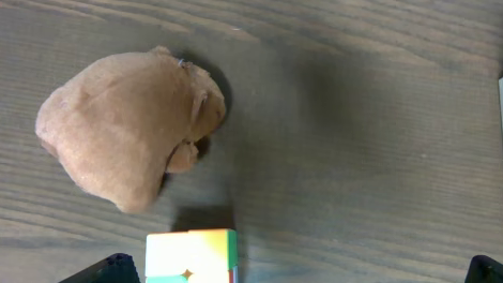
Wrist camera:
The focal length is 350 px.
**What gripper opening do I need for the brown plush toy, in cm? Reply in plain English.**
For the brown plush toy, the width is 9.9 cm.

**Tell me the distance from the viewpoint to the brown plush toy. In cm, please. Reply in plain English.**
By my estimate, the brown plush toy is 19.4 cm from the camera.

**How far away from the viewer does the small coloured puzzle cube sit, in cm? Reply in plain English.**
The small coloured puzzle cube lies at roughly 20.5 cm from the camera.

